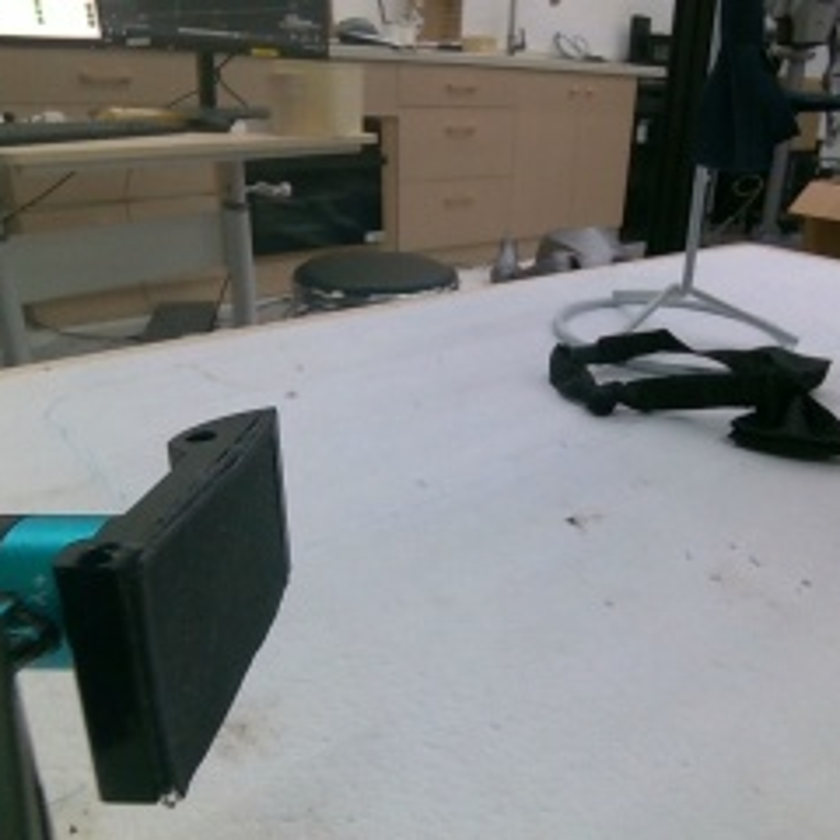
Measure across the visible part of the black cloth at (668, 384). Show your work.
Actual span ≈ 12.1 cm
Edge pixels: (552, 367), (823, 407)
Apparent span = sqrt((823 - 552)^2 + (407 - 367)^2) = 274 px
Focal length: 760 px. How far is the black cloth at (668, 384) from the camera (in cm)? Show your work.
Distance = focal length * actual span / apparent span = 760 * 12.1 / 274 = 33.6 cm
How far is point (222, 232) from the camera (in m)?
1.96
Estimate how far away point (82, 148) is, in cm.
123.0
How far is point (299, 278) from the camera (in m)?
1.42
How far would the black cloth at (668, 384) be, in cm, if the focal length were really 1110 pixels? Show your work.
Distance = focal length * actual span / apparent span = 1110 * 12.1 / 274 = 49.0 cm
